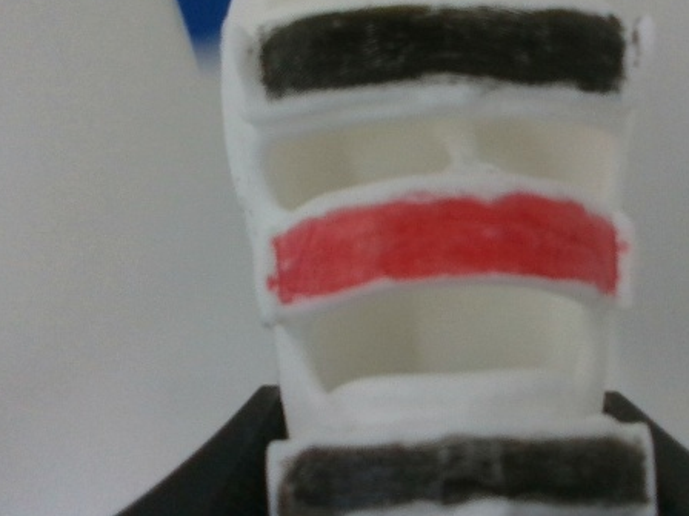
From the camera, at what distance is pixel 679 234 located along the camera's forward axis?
0.191m

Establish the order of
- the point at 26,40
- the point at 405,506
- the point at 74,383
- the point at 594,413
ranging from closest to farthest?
the point at 405,506 → the point at 594,413 → the point at 26,40 → the point at 74,383

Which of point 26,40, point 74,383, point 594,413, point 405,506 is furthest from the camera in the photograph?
point 74,383

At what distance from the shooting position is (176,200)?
0.194 meters

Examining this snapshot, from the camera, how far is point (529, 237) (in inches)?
3.10

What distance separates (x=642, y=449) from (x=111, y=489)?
17.2cm

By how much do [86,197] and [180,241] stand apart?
27 millimetres

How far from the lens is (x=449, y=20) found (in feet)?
0.253

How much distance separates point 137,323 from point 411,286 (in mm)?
142

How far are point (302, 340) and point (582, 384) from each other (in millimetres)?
124

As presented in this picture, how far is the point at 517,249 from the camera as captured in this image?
78 millimetres

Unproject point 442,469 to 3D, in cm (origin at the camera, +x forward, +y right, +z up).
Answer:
(7.3, 1.0, -2.2)

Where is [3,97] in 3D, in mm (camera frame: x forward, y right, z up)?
(187, -88, 42)

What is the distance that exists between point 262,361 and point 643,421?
12.5cm

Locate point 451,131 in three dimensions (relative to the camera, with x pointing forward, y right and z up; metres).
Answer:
(0.082, 0.013, 0.015)

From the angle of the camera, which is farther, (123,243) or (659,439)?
(123,243)

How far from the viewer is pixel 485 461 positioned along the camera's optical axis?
7.3cm

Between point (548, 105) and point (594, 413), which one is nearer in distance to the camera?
point (548, 105)

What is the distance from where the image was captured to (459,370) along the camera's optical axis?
82mm

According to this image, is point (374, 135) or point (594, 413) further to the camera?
point (594, 413)

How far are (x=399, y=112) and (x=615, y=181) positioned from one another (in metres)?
0.120

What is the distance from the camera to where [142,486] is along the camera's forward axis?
0.215 m

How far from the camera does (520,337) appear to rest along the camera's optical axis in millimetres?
83
